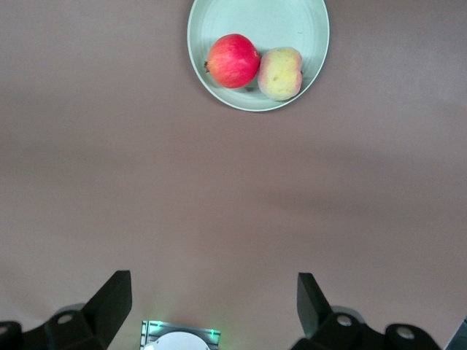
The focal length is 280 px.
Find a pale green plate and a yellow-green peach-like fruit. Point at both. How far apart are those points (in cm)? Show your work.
Pale green plate: at (263, 20), depth ≈ 46.3 cm
Yellow-green peach-like fruit: at (279, 72), depth ≈ 42.2 cm
Gap in the image plane ≈ 10.4 cm
Depth gap = 46.3 − 42.2 = 4.1 cm
Distance = √(gap in the image plane² + depth gap²) = √(10.4² + 4.1²) = 11.2 cm
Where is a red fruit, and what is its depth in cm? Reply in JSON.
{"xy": [233, 60], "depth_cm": 41.7}
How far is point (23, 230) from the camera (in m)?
0.60
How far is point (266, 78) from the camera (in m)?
0.43
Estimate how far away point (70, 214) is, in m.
0.59
